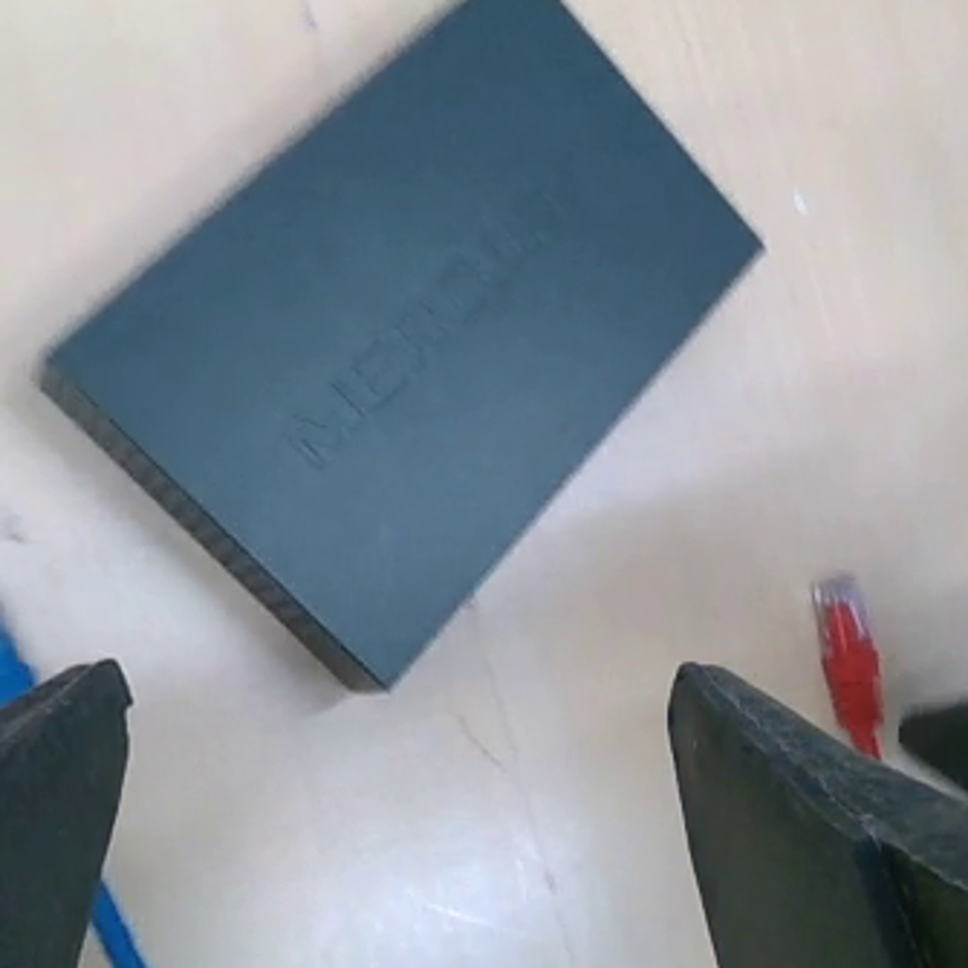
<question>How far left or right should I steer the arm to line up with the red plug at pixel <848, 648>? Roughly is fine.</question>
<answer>12 cm right</answer>
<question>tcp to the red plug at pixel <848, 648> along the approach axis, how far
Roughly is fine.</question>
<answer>10 cm</answer>
